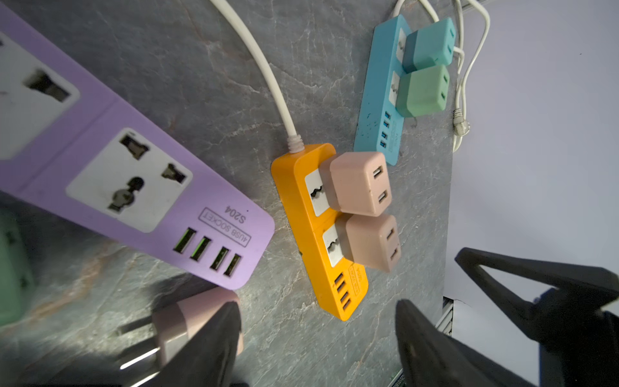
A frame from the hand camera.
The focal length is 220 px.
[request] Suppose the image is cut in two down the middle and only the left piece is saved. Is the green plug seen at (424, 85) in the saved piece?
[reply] no
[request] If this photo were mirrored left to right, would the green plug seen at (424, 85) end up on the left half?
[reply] yes
